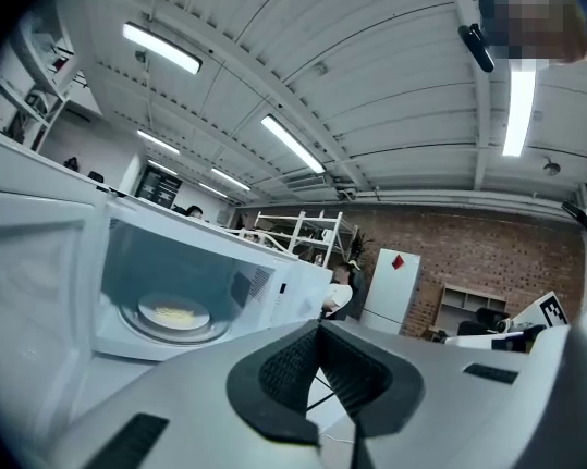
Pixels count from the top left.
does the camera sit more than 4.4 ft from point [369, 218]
Yep.
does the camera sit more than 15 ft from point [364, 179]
Nope.
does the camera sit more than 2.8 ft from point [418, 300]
Yep.
